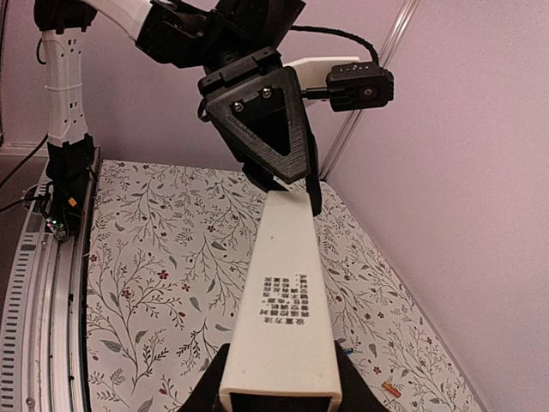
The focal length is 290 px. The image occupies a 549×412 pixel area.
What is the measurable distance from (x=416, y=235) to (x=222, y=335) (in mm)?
544

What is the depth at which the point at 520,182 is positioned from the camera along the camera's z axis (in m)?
0.470

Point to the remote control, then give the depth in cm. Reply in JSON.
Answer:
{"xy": [286, 284], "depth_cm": 9.7}

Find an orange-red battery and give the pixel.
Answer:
(392, 389)

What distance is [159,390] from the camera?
0.318 meters

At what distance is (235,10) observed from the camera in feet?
0.729

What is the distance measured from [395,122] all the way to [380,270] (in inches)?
16.48

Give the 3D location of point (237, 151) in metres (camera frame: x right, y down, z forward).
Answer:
(-0.031, -0.042, 0.230)

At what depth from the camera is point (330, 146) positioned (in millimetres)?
976

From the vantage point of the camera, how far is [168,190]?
65.0 cm

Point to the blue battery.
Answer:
[348, 350]

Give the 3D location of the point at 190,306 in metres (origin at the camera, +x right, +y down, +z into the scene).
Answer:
(-0.138, 0.167, 0.445)

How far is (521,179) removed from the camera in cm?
46.7

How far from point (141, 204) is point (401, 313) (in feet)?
2.065

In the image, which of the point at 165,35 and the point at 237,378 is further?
the point at 165,35

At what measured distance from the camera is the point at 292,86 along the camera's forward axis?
176 mm

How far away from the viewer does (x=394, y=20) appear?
2.369ft

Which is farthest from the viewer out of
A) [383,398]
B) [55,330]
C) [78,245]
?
[78,245]

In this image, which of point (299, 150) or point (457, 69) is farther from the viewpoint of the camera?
point (457, 69)

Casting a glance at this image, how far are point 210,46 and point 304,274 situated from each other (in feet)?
0.787
